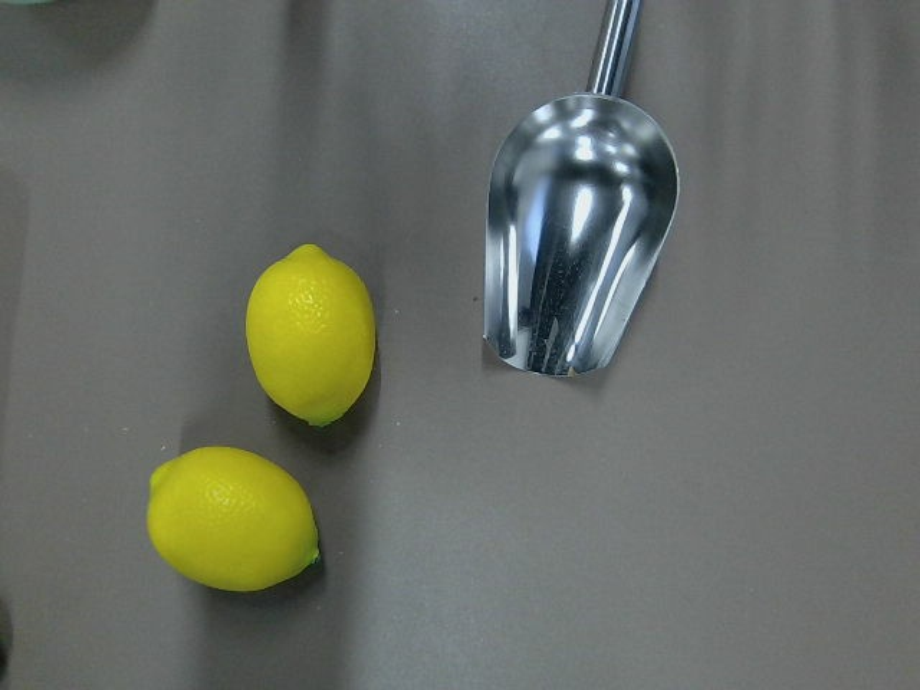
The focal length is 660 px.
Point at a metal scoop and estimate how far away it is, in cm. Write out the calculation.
Pixel: (582, 187)
Opposite edges: (490, 180), (678, 193)
Size in the image = √((678 - 490)² + (193 - 180)²) = 188 px
True size ≈ 9.7 cm
Distance = focal length · true size / size in the image = 660 · 9.7 / 188 = 34.1 cm
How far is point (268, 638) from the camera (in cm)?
37.7
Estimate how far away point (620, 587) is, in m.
0.38
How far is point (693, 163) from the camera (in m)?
0.38
